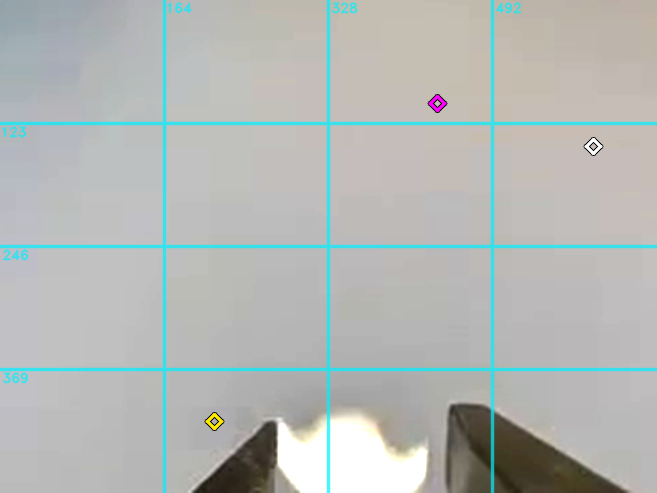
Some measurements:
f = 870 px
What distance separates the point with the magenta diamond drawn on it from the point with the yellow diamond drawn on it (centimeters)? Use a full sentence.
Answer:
The Euclidean distance from the point with the magenta diamond drawn on it to the point with the yellow diamond drawn on it measures 7 centimetres.
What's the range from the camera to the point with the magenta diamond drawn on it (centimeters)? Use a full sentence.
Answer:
The point with the magenta diamond drawn on it has a depth from the camera of 17 centimetres.
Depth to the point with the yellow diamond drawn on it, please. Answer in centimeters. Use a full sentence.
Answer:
From where the picture was taken, the point with the yellow diamond drawn on it is about 16 centimetres away.
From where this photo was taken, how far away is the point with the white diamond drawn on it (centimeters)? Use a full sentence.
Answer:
The distance from the camera to the point with the white diamond drawn on it is 17 centimetres.
